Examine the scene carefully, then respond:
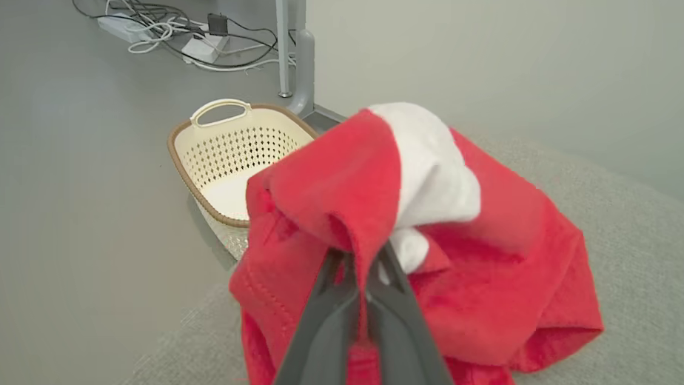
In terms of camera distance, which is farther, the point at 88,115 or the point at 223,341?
the point at 88,115

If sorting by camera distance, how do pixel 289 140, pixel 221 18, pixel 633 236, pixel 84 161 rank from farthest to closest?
pixel 221 18 → pixel 84 161 → pixel 289 140 → pixel 633 236

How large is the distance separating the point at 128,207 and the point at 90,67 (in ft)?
2.132

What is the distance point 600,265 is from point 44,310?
74.7 centimetres

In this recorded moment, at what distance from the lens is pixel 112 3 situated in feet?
4.816

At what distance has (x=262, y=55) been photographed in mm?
1244

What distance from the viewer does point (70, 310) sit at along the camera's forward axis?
587 mm

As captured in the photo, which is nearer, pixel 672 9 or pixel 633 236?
pixel 633 236

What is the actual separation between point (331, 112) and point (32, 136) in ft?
2.287

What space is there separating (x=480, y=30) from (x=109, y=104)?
94.8 cm

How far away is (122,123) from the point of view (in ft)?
3.156

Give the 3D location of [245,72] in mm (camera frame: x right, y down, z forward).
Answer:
(-290, -372, 1164)

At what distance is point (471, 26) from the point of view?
604 millimetres

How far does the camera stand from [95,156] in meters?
0.862

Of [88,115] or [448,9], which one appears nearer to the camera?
[448,9]

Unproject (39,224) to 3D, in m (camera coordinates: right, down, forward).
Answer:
(-0.564, 0.060, 0.706)

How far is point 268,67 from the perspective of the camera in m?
1.184

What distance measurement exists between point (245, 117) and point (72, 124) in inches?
21.09

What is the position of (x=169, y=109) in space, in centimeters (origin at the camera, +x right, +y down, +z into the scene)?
(-45.2, -22.2, 101.1)

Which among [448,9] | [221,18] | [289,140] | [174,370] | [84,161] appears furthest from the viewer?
[221,18]

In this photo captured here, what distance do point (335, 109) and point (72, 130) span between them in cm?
64.0

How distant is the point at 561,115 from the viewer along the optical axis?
23.21 inches

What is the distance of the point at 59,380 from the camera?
51.1 centimetres
